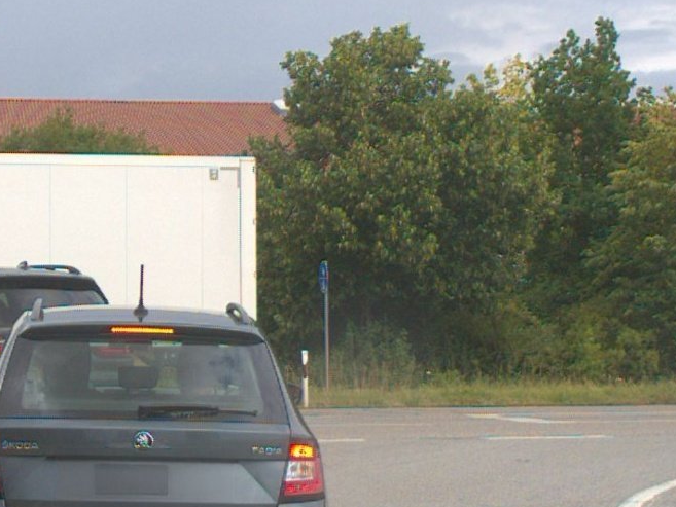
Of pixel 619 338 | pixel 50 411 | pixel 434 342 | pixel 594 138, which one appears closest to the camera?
pixel 50 411

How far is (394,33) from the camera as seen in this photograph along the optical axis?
41.0 meters

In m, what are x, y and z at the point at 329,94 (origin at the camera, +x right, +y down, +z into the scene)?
(-0.22, -3.61, 39.74)

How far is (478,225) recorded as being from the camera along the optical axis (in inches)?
1559

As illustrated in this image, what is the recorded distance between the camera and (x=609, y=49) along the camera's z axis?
49.4 m

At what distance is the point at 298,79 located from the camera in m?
40.4

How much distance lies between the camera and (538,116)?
47.1 meters

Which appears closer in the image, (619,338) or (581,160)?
(619,338)

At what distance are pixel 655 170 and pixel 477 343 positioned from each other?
20.6 ft

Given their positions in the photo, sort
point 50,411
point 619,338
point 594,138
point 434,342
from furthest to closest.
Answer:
point 594,138
point 434,342
point 619,338
point 50,411

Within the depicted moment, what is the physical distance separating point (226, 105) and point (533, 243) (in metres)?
30.9

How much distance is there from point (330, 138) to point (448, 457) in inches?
904

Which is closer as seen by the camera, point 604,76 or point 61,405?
point 61,405

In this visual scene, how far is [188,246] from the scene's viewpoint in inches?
1035

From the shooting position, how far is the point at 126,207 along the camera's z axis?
2609 centimetres

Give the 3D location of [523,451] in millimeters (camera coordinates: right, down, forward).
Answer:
(1883, 1939, 17229)

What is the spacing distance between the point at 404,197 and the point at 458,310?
3977mm

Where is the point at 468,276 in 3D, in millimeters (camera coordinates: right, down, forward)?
(3060, 505, 39706)

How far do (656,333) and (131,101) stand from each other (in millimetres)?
32210

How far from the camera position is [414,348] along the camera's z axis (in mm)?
42029

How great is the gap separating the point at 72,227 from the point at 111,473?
19767 millimetres

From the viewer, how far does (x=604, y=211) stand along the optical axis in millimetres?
47546

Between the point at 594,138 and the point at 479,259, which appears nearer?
the point at 479,259
